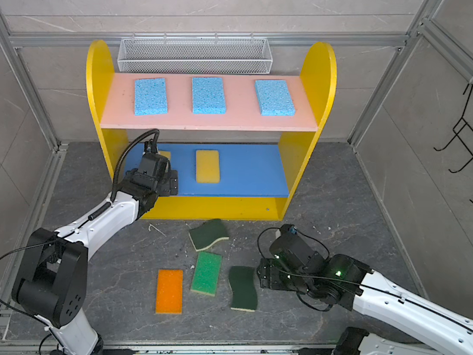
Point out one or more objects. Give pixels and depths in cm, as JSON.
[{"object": "yellow rectangular sponge", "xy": [207, 164], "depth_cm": 94.9}, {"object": "blue lower shelf board", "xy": [245, 170], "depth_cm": 94.7}, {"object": "bright green sponge", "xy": [205, 278], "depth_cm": 87.1}, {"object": "orange sponge", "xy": [169, 284], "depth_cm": 86.2}, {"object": "yellow shelf unit", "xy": [238, 149], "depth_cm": 99.0}]
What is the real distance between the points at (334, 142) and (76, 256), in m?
1.116
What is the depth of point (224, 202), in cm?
103.5
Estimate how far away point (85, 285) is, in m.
0.504
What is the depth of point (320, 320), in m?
0.820
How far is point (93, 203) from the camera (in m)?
1.058
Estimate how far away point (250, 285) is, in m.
0.863
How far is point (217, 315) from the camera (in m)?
0.830
